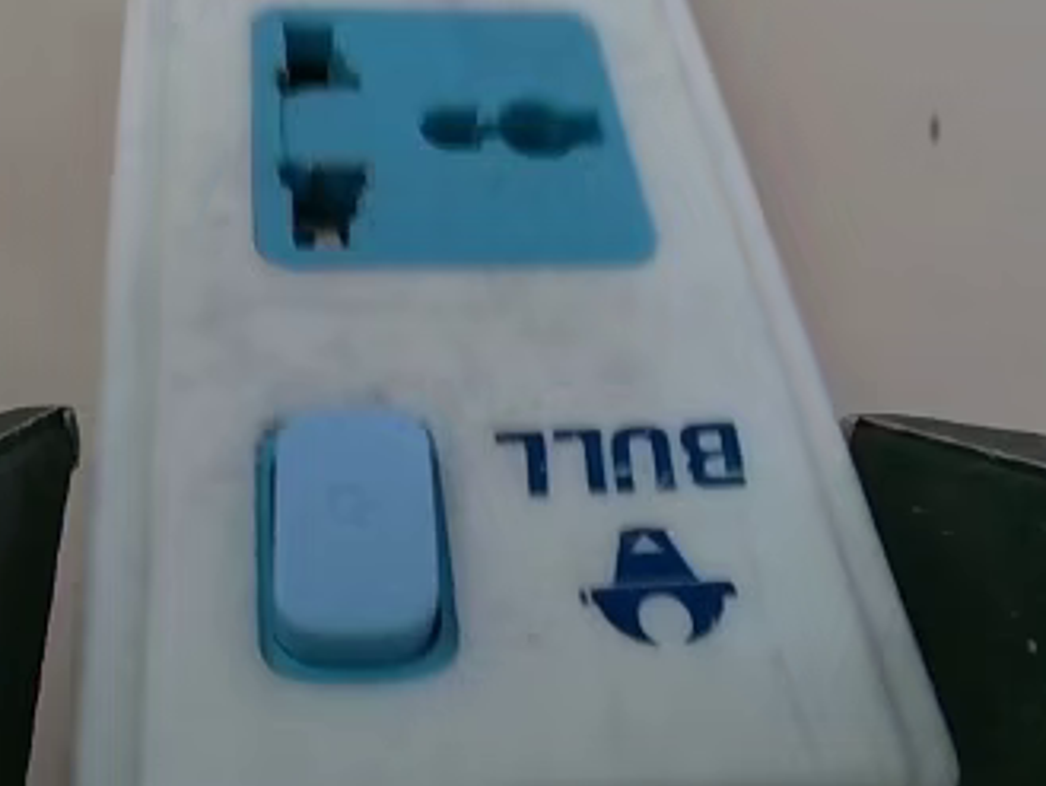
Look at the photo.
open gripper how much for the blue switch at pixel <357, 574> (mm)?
12 millimeters
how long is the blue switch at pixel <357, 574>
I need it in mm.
18 millimeters
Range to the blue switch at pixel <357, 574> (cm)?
8.0 centimeters
